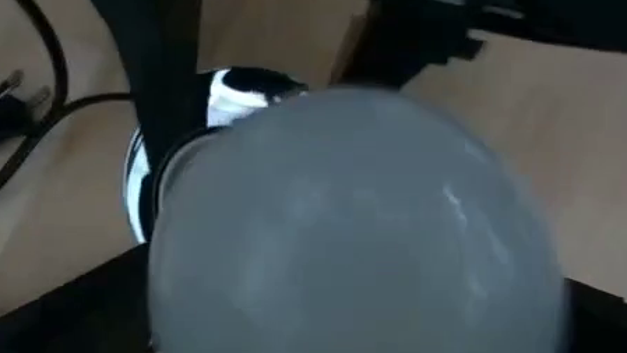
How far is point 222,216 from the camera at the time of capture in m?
0.071

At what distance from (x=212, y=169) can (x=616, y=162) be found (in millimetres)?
215

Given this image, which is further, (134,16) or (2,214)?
(2,214)

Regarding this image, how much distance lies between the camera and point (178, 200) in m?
0.077

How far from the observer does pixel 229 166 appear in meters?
0.074

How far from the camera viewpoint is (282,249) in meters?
0.069

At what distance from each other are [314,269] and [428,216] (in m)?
0.019

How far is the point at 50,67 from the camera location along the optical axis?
0.188m

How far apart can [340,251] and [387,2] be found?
7.0 cm

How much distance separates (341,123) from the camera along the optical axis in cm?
7.3

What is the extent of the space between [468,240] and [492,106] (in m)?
0.160

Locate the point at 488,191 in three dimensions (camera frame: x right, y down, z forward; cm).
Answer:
(2.7, 0.2, 7.5)

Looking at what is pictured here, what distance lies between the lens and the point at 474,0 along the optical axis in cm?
11.0

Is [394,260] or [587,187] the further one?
[587,187]

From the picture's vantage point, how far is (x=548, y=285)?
79mm

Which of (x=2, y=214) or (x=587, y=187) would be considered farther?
(x=587, y=187)

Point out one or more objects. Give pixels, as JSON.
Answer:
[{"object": "glass dome", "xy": [355, 257]}]

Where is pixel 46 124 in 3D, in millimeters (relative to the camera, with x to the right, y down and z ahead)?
(-118, -23, 188)
